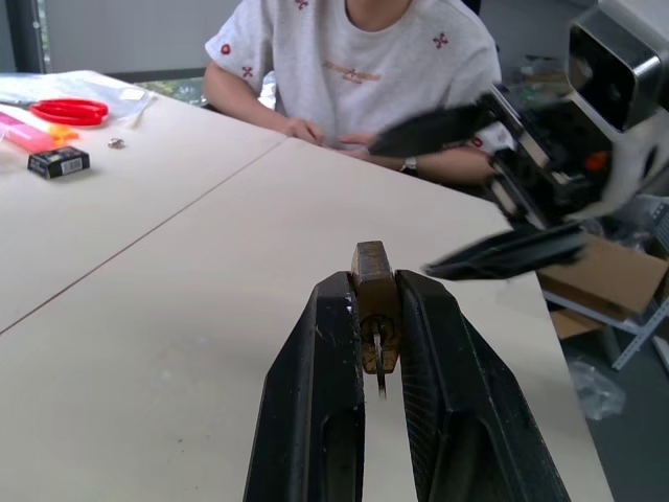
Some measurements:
Input: State how much farther from the camera point (483, 124) is than the tiny yellow-gold brass padlock seen at (374, 304).
Output: 4.7 in
Input: State how much farther from the camera point (320, 40) is than point (385, 266).
Output: 25.1 in
Input: State how much farther from the camera point (457, 127) is than point (418, 465).
Output: 5.4 in
Input: State how much farther from the camera point (385, 365) is than point (348, 375).
Output: 1.2 in
